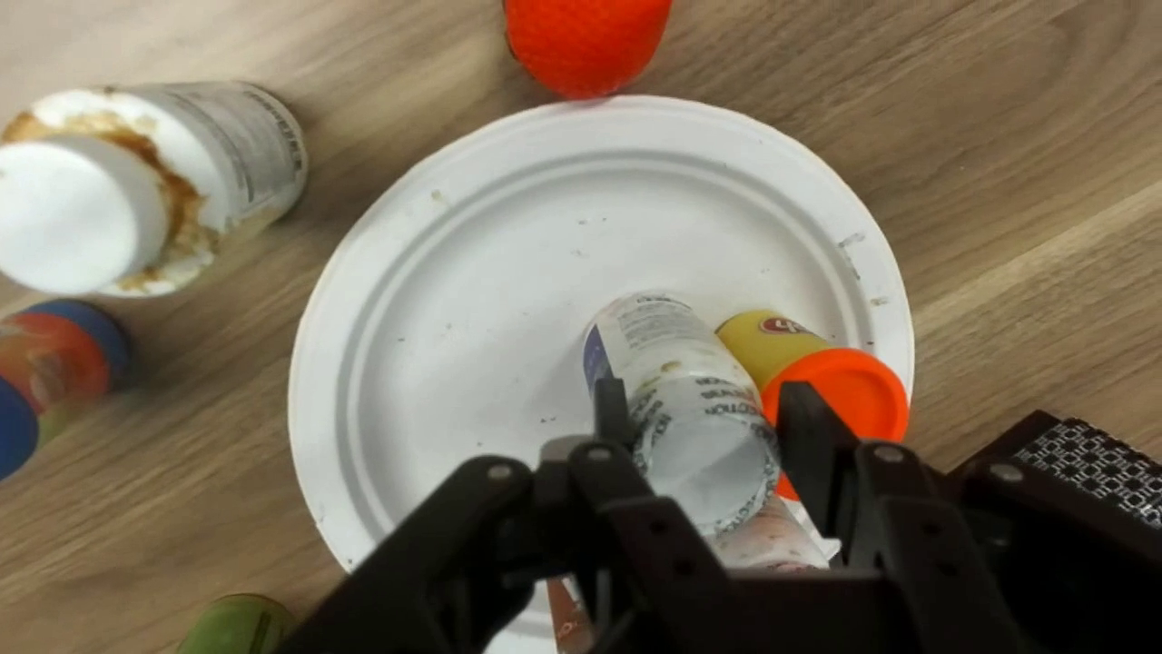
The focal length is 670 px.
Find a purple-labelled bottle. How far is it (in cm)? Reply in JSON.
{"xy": [687, 385], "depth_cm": 16.0}
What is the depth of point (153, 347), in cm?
21.8
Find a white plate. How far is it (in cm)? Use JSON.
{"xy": [436, 318], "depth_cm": 22.7}
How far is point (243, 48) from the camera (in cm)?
19.3
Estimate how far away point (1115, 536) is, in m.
0.101
